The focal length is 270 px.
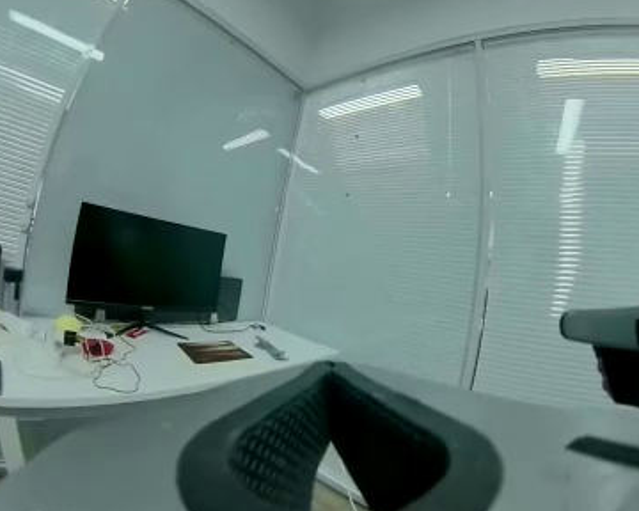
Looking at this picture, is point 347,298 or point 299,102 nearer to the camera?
point 347,298

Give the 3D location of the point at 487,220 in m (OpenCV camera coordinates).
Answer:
(0.698, -0.135, 1.002)

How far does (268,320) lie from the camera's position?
5.466 feet

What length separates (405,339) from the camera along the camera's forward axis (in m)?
1.149

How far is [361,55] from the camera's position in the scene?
4.977 feet

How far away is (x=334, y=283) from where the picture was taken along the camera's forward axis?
1.411 meters

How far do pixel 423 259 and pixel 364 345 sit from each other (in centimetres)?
49.2

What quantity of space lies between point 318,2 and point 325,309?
8.300ft

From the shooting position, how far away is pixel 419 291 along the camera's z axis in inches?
44.88

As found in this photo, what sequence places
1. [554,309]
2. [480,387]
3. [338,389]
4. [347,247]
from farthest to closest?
1. [347,247]
2. [480,387]
3. [554,309]
4. [338,389]

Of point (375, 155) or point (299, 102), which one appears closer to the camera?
point (375, 155)

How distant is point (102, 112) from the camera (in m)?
0.868

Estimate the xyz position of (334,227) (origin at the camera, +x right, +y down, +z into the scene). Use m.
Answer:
(0.083, -0.150, 1.457)

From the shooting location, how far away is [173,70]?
1.065 m

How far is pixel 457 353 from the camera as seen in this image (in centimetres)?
101.0

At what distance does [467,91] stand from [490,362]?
125.2 centimetres

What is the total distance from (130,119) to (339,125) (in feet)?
3.789

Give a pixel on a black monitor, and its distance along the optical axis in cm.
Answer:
(144, 265), 96.4 cm
